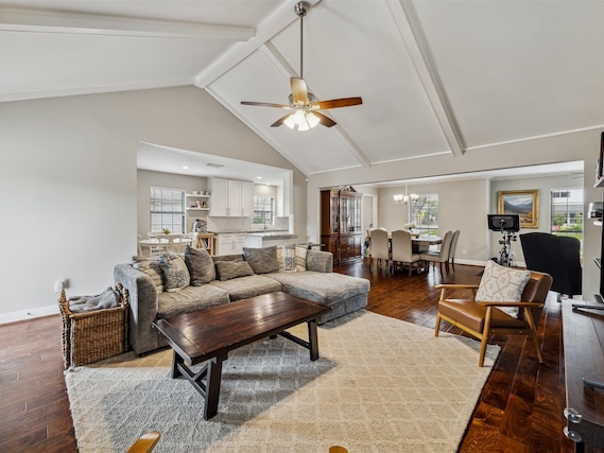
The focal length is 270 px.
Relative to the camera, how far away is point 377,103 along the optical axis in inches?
154

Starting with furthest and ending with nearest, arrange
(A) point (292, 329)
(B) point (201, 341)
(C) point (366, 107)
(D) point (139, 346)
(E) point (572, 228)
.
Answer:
(E) point (572, 228), (C) point (366, 107), (A) point (292, 329), (D) point (139, 346), (B) point (201, 341)

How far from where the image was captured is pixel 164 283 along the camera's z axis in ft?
9.72

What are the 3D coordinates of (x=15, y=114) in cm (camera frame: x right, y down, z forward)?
(-329, -129, 307)

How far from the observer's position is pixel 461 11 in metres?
2.57

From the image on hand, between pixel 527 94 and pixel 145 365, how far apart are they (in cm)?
481

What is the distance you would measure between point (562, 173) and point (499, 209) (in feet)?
4.67

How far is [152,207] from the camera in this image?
21.2 ft

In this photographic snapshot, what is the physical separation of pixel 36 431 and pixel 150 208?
541 centimetres

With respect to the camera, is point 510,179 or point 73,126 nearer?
point 73,126

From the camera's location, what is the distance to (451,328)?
3.09 m

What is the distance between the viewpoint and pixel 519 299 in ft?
8.02

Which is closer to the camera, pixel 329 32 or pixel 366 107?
pixel 329 32

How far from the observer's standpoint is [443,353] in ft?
8.28

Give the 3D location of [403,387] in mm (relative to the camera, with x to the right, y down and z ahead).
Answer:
(748, 1188, 2022)

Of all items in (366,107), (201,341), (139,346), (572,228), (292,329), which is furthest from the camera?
(572,228)

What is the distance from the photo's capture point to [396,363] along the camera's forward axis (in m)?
2.35

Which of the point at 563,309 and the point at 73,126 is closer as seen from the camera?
the point at 563,309

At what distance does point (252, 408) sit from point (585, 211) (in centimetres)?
421

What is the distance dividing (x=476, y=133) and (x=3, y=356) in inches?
232

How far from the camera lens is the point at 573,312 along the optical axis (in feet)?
6.17

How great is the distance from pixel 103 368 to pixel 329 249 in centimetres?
526

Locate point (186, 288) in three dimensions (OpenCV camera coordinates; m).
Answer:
(-1.32, 0.70, 3.08)
